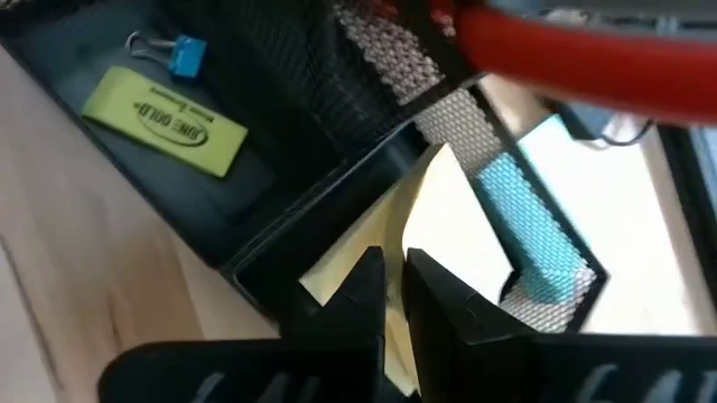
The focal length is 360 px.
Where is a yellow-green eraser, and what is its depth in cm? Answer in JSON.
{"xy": [165, 121], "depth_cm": 12.4}
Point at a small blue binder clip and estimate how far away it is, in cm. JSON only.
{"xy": [177, 55], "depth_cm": 13.0}
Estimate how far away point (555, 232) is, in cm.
19.8
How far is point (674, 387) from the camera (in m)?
0.036
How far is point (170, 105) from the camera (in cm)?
12.6
